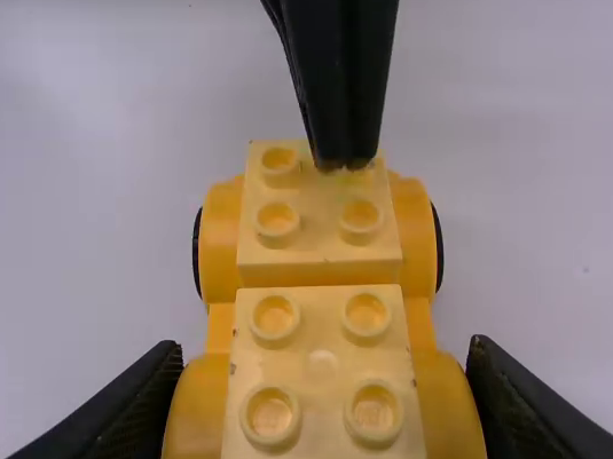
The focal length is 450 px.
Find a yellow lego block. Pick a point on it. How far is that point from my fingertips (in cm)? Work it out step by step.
Where the fingertips would meet: at (322, 364), depth ≈ 9.5 cm
Yellow lego block: at (323, 397), depth ≈ 7.2 cm
Forward = object depth − fingertip depth = 7.2 − 9.5 = -2.3 cm
Right of the fingertips ≈ 0.0 cm
Down from the fingertips ≈ -0.3 cm
Straight-line distance = √(forward² + right² + down²) = √((-2.3)² + 0.0² + (-0.3)²) = 2.3 cm
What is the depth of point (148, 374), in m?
0.077
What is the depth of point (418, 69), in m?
0.195
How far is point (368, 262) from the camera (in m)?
0.086
